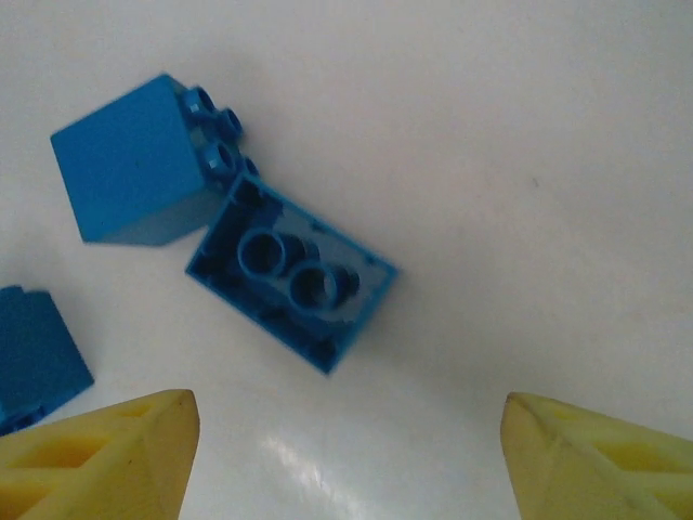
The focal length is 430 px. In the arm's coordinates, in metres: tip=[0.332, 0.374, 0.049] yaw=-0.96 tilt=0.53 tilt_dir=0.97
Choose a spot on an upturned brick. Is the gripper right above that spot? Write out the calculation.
Upturned brick: at (292, 276)
Going straight down, the gripper lands at: (371, 378)
Error right in the image ~ -0.017 m
Error up in the image ~ 0.030 m
Image right, in the arm's axes = (cos(yaw), sin(yaw)) = (cos(-0.96), sin(-0.96)) = (0.574, -0.819)
Image up, in the arm's axes = (-sin(yaw), cos(yaw)) = (0.819, 0.574)
Move = error right * image right + error up * image up = -0.017 * (0.574, -0.819) + 0.030 * (0.819, 0.574) = (0.015, 0.031) m
New position = tip + move = (0.332, 0.374) + (0.015, 0.031) = (0.347, 0.405) m
Distance to move = sqrt(0.015**2 + 0.031**2) = 0.034 m
Lined up (within 0.02 m)? 0.034 >= 0.02, so no
